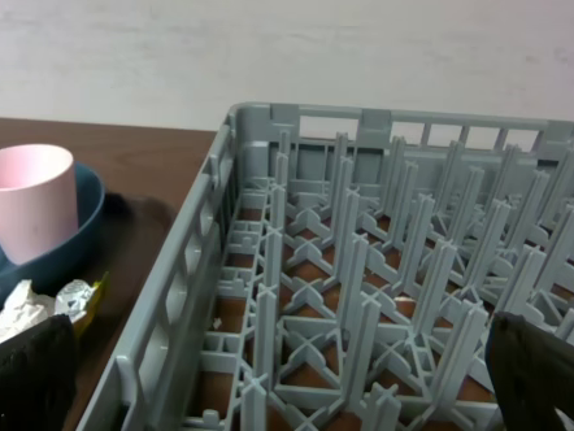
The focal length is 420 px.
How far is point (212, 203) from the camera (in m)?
0.313
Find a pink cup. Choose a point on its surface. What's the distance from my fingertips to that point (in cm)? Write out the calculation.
Where the fingertips would meet: pixel (271, 350), depth ≈ 9.5 cm
Pink cup: pixel (26, 192), depth ≈ 29.6 cm
Forward = object depth - fingertip depth = 29.6 - 9.5 = 20.1 cm
Right of the fingertips ≈ -17.4 cm
Down from the fingertips ≈ -3.7 cm
Distance = √(forward² + right² + down²) = √(20.1² + (-17.4)² + (-3.7)²) = 26.8 cm
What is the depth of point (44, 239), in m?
0.323
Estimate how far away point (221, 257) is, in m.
0.340
